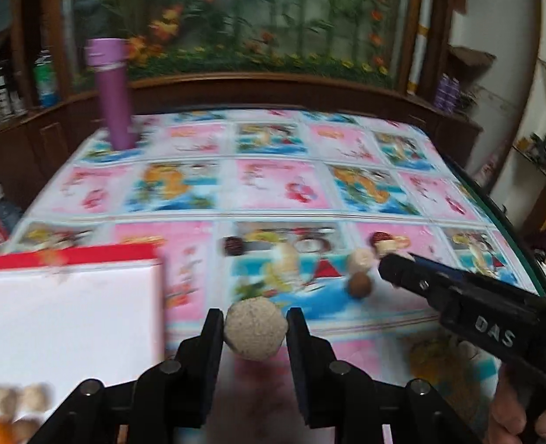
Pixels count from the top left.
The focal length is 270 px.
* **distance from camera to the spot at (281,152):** 0.446 m
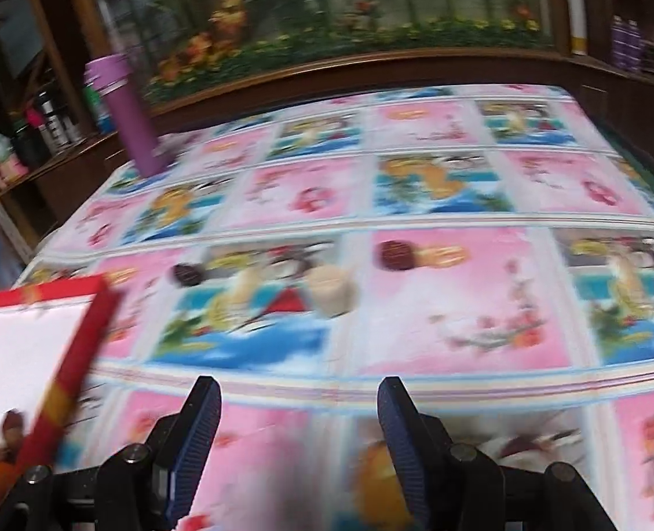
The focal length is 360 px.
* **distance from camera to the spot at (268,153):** 0.456 m
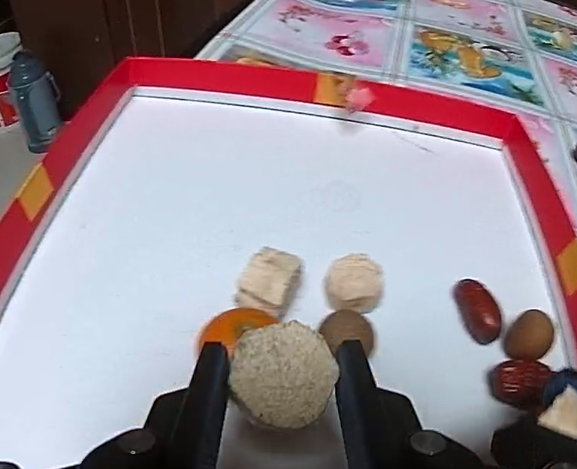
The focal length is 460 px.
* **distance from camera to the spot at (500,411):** 0.158 m
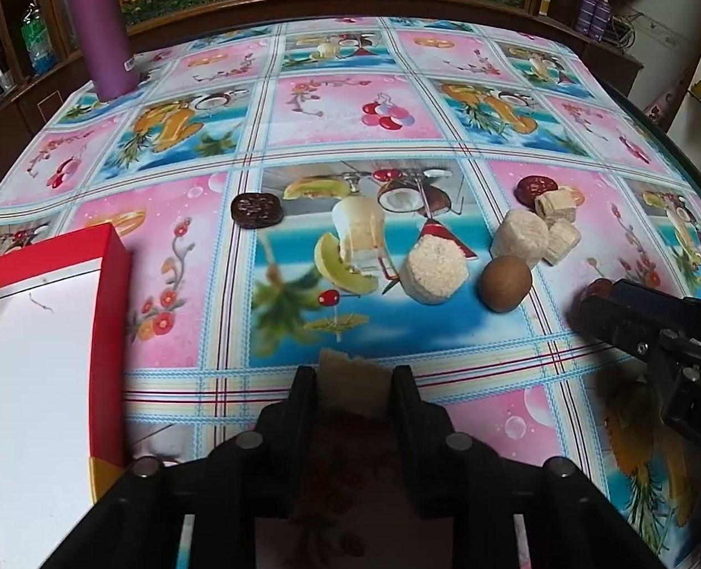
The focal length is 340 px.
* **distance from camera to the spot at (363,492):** 0.104 m
